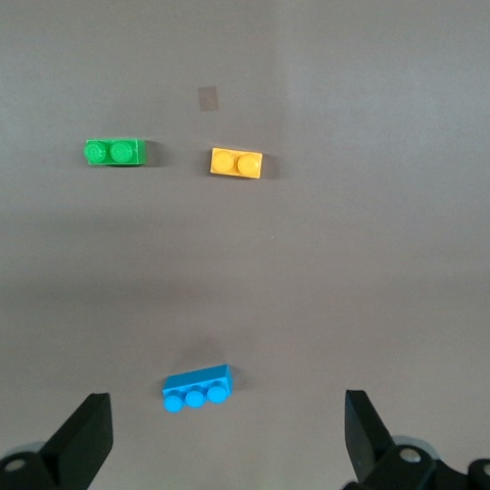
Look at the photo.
Q: What's the overall length of the green brick?
A: 3 in
Q: Report the depth value at the green brick.
a) 53 in b) 89 in c) 19 in d) 31 in
A: c) 19 in
Q: How far does the camera sit from the yellow block?
a) 7 in b) 4 in c) 11 in d) 19 in
A: d) 19 in
Q: Distance of the green brick at (101, 152) relative to the yellow block at (228, 162)?
a) 6 in b) 3 in c) 2 in d) 11 in
A: a) 6 in
